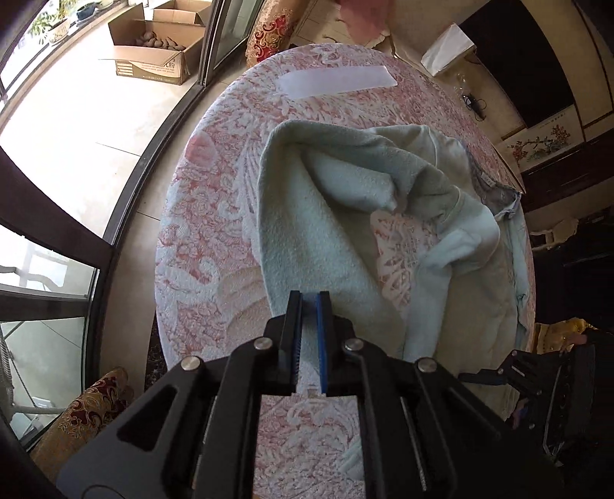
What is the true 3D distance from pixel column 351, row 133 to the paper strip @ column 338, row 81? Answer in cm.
approx 10.7 centimeters
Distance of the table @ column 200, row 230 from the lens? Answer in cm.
I'd say 12.4 centimeters.
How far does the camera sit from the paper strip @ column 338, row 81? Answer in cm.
Roughly 21.0 centimeters.
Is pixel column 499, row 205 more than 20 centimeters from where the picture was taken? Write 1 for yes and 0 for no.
1
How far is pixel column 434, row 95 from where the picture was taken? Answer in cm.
That's 33.0 centimeters.
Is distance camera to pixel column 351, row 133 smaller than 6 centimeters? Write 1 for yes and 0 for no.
0
